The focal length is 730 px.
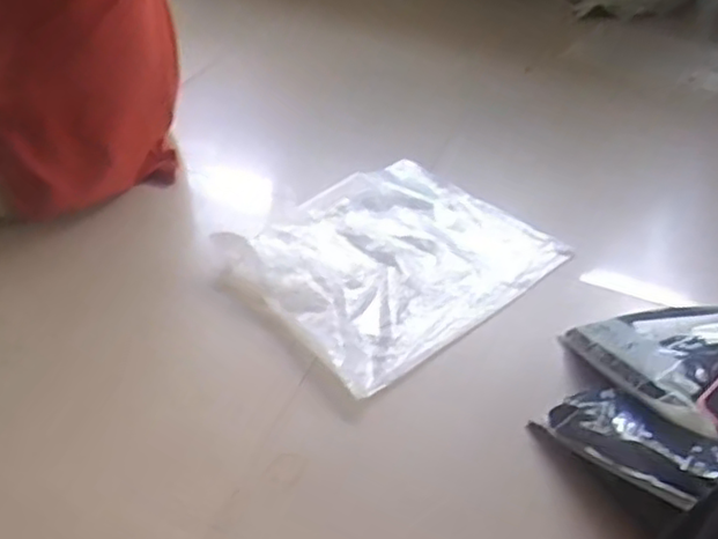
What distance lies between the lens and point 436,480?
34.17 inches

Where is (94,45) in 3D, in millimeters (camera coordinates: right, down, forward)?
(-371, -313, 1027)

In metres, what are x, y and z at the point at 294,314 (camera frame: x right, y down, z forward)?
(-0.090, 0.062, 1.018)

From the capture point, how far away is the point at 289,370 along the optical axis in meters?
0.95

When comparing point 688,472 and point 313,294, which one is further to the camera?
point 313,294

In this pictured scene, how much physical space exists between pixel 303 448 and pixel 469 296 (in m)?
0.37

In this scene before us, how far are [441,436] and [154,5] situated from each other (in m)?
0.75

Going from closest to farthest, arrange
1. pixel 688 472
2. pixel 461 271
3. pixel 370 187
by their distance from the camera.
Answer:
1. pixel 688 472
2. pixel 461 271
3. pixel 370 187

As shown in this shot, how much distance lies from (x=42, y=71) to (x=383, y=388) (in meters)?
0.65

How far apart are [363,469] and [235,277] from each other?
14.21 inches

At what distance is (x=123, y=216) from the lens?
1177 mm

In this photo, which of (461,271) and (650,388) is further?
(461,271)

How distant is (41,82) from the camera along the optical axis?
1.04 metres

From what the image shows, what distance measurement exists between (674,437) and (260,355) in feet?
1.68

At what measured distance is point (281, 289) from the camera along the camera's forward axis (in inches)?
41.57

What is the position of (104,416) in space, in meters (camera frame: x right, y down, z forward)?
(-0.327, 0.189, 0.942)

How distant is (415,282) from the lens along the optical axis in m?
1.11

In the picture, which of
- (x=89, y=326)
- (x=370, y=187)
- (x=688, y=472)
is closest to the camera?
(x=688, y=472)

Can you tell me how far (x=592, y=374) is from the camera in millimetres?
950

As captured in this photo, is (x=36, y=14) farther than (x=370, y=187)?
No

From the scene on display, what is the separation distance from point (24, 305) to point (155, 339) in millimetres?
211

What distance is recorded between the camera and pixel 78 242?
1.14 m

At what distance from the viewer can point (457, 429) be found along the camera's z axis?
92.6 cm
